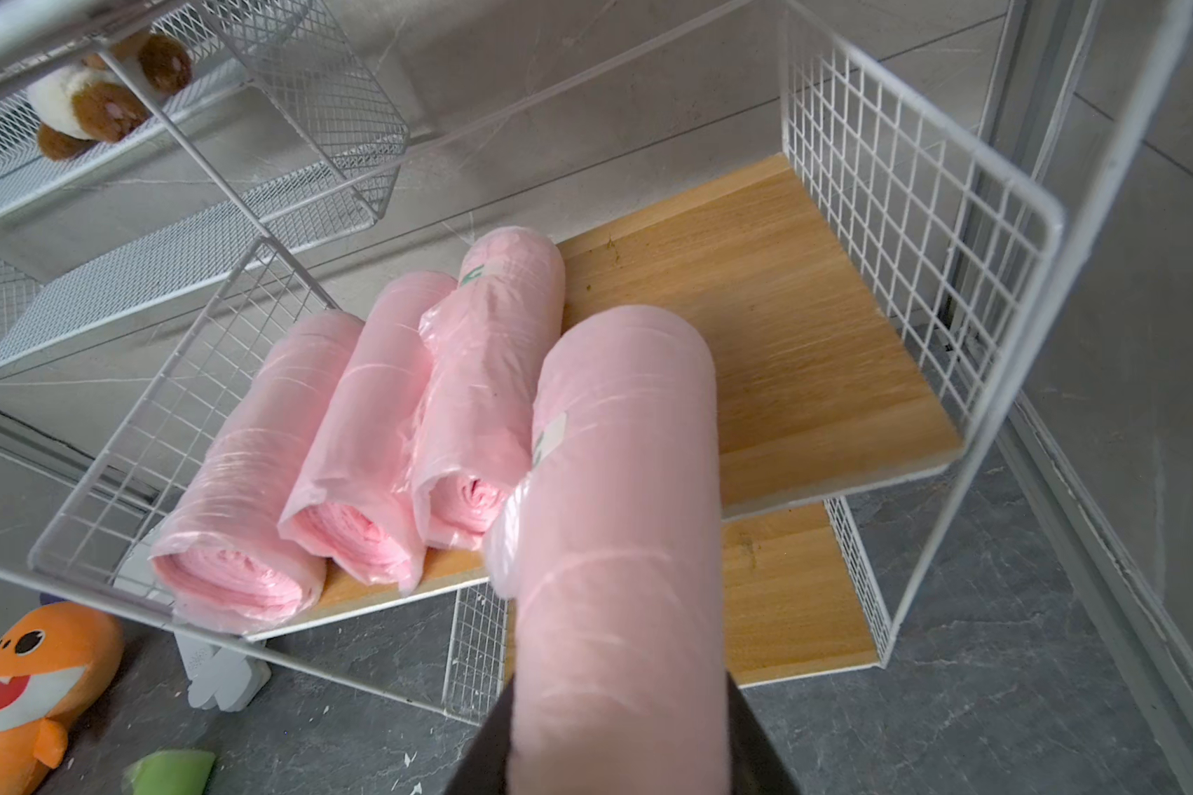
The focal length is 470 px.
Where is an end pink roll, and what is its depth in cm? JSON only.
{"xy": [492, 331], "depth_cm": 17.3}
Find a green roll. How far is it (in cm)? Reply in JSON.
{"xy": [165, 781], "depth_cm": 41.4}
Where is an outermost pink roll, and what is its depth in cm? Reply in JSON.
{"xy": [240, 576], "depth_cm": 18.7}
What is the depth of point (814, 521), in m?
0.384
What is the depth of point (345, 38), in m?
0.308
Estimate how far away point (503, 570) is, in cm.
11.4
